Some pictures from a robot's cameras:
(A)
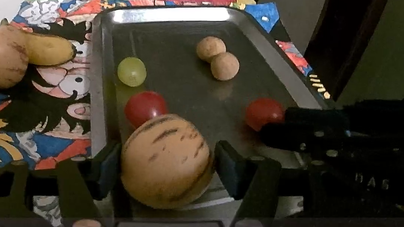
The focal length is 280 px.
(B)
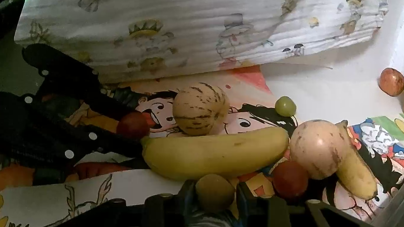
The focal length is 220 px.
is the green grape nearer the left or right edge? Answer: Right
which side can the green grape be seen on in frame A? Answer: Left
